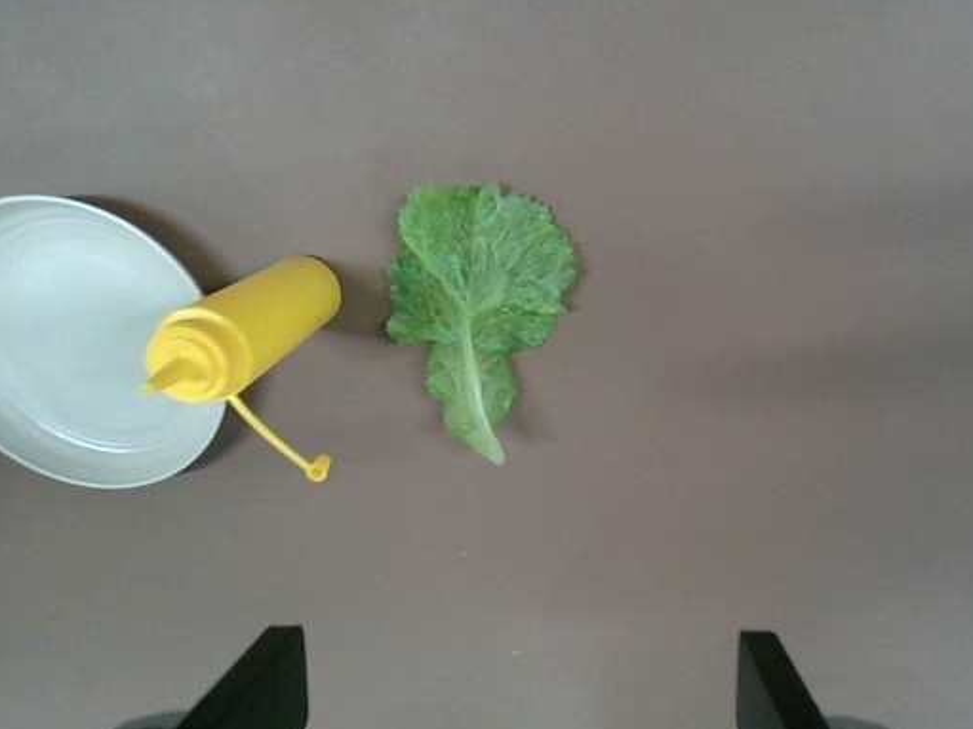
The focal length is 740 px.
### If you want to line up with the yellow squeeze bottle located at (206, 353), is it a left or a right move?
Left.

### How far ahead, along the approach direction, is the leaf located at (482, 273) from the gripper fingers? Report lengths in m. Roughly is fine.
About 0.30m.

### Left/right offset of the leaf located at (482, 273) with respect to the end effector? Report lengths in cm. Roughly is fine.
4cm left.

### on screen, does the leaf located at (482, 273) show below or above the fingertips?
Above.

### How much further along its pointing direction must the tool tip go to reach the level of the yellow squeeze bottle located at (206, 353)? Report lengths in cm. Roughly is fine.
About 18cm.

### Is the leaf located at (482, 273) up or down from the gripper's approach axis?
Up.

